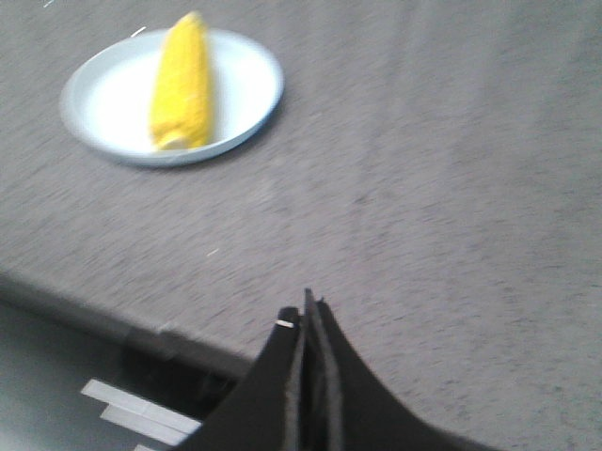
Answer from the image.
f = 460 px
Operator: The plate @ (240, 88) is how far from the camera?
Options: 708 mm | 276 mm | 442 mm | 1134 mm
Robot: 442 mm
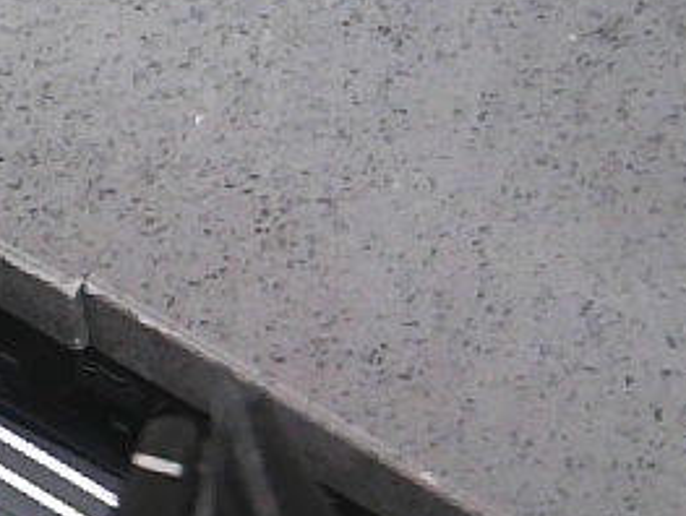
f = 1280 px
Operator: The surface at (228, 89) is how far from the camera?
Options: 168 mm | 81 mm | 349 mm
Robot: 349 mm
